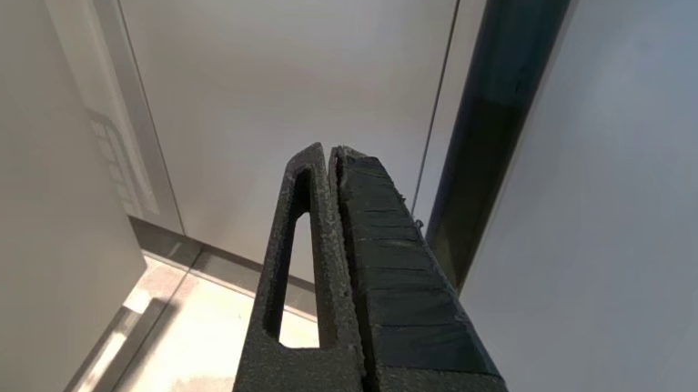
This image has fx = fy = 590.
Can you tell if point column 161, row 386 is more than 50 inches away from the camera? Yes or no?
No.
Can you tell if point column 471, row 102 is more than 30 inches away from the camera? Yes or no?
No.
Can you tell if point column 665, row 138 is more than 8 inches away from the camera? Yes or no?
Yes.
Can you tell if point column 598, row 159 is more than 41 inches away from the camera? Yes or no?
No.
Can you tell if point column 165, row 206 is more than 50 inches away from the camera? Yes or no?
No.
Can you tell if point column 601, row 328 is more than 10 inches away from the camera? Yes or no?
Yes.
